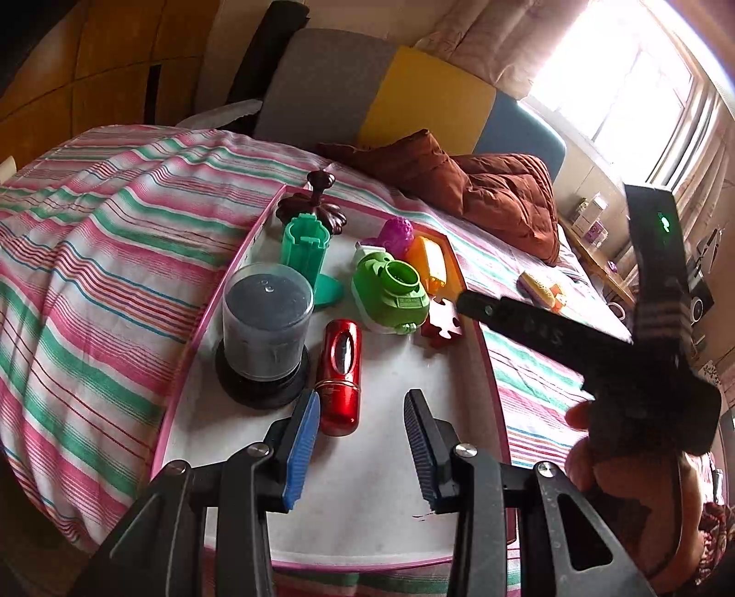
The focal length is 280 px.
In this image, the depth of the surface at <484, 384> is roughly 18.7 cm.
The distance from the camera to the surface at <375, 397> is 17.8 cm.
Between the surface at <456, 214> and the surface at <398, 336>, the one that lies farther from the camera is the surface at <456, 214>.
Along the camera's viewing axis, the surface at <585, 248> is 84.1 cm out.
